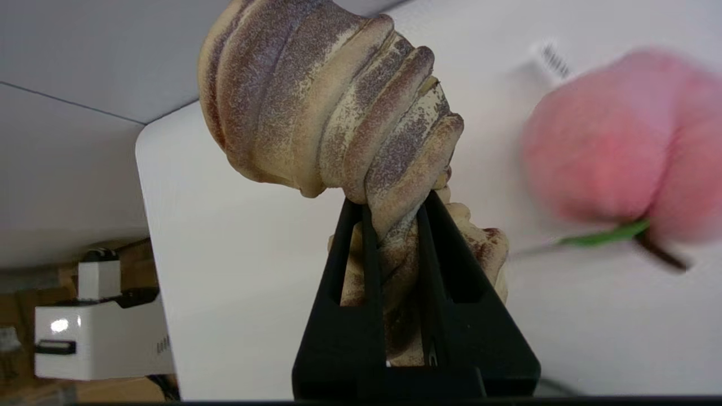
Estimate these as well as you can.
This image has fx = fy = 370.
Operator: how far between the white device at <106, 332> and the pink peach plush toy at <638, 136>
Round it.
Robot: Roughly 50 in in a straight line.
